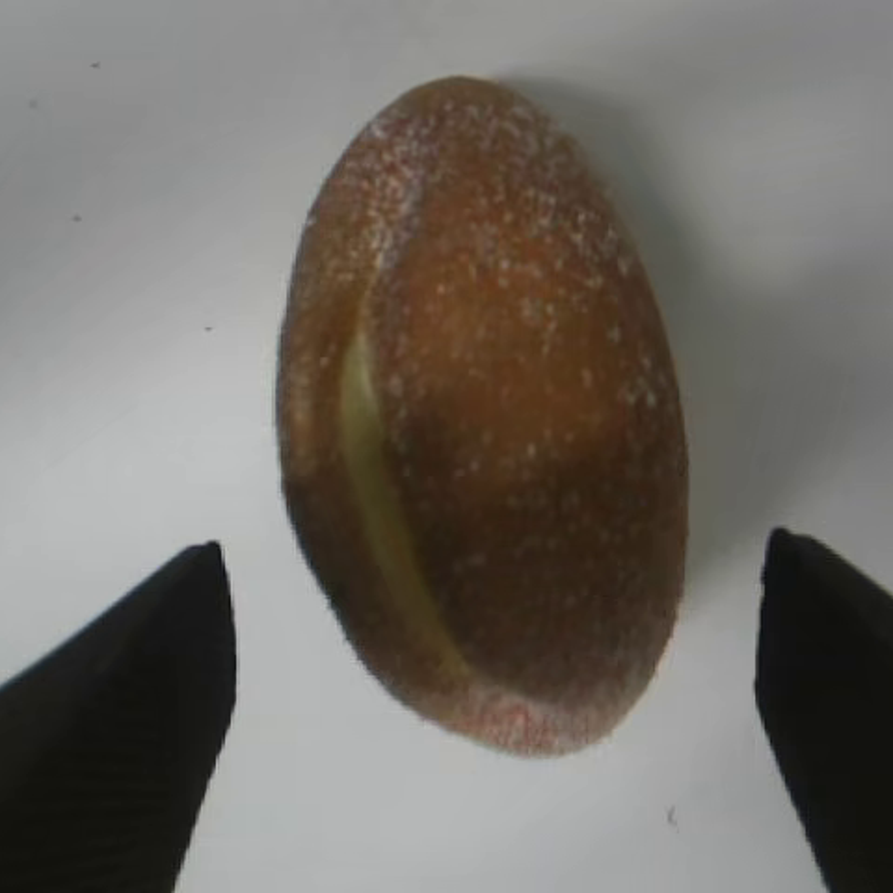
How much jaw opening does the bread require in millimetres? 62
Could you tell me how long the bread is in the real world in millimetres? 109
